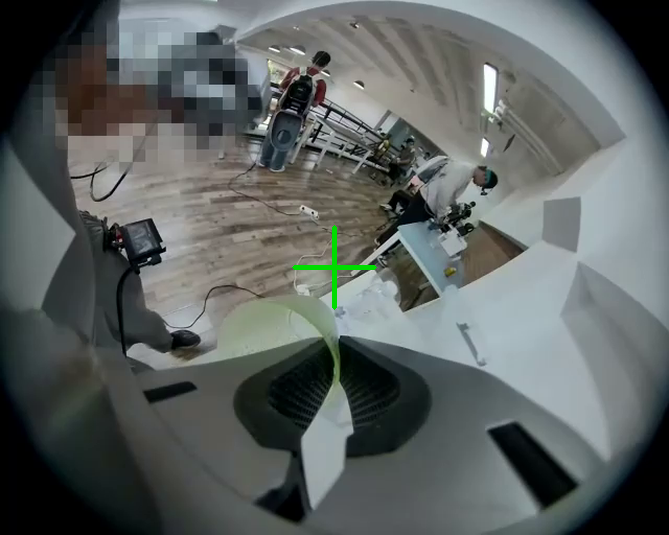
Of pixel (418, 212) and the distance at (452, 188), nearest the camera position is the distance at (452, 188).
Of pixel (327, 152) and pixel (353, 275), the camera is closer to pixel (353, 275).
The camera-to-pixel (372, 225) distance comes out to 8.4 ft.
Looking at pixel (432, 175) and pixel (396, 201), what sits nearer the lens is pixel (432, 175).
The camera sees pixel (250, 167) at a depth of 5.8 ft.
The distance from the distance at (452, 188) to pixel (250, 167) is 7.8 ft.
